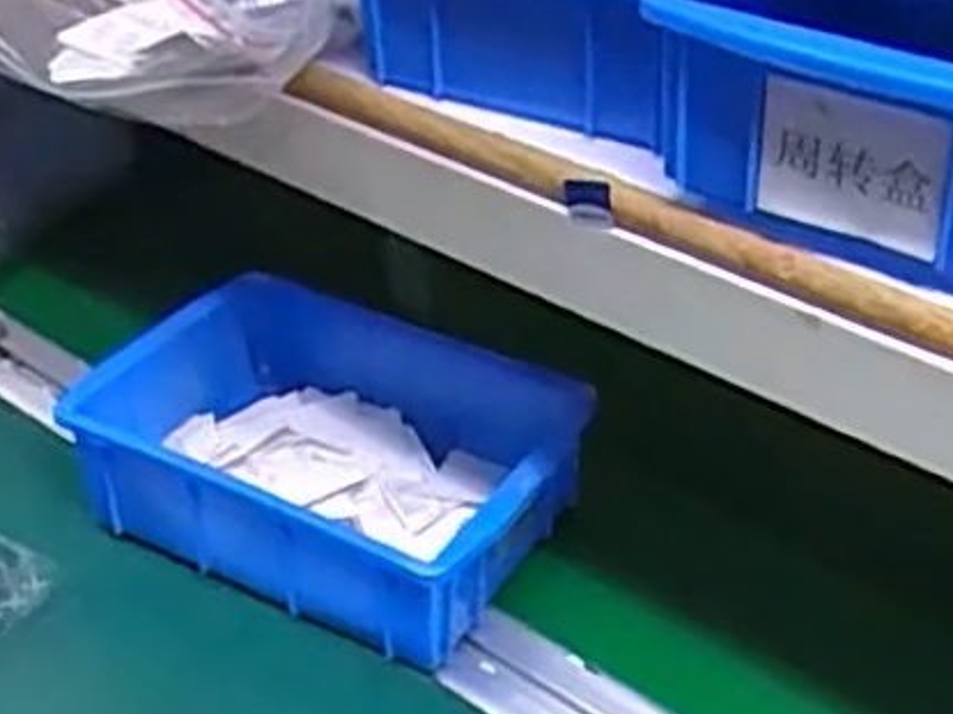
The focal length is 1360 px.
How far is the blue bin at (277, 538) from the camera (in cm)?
61.0
